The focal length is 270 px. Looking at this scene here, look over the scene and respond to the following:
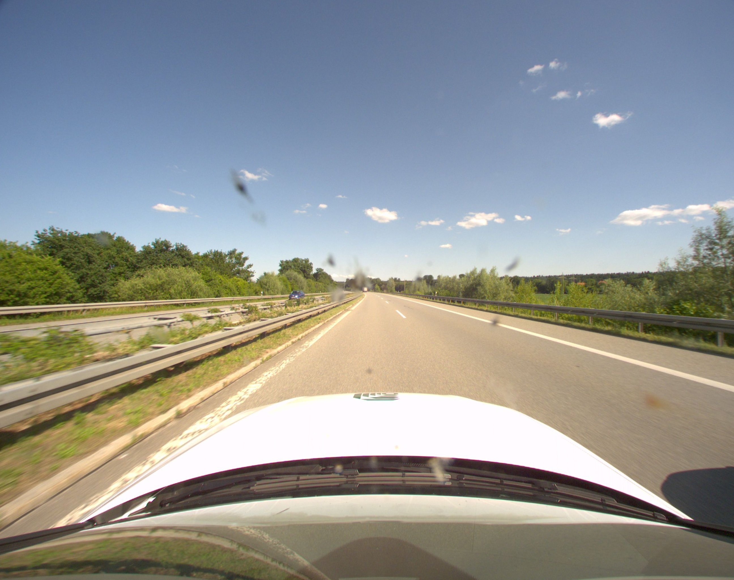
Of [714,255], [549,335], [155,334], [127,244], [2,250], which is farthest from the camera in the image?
[127,244]

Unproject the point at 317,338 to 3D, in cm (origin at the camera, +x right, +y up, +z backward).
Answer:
(-179, -160, -889)

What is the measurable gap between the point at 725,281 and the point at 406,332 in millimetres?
14100

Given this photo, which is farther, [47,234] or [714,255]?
[47,234]

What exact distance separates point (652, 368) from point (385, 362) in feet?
16.3

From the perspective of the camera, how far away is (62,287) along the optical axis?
55.2 ft

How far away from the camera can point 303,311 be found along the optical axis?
1134 centimetres

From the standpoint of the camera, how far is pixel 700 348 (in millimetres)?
6516

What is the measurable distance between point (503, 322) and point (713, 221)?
8.75m

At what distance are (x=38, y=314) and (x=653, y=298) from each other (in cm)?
3270

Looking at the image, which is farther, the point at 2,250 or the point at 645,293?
the point at 2,250

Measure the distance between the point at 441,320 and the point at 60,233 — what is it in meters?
45.3

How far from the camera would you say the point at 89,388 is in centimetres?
289

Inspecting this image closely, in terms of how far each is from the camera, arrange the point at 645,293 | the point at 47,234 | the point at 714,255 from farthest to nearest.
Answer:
the point at 47,234 → the point at 645,293 → the point at 714,255

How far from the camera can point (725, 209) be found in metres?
10.8

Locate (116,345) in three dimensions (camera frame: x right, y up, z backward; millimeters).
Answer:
(-3730, -827, -4008)

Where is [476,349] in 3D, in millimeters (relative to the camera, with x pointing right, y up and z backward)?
(2620, -1518, -6925)

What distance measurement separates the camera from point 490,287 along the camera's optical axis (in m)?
34.2

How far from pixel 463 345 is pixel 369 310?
1405 cm

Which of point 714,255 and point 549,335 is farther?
point 714,255

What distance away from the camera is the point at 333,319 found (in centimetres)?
1466

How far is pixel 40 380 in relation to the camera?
8.03ft

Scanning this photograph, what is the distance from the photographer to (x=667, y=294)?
11295 millimetres
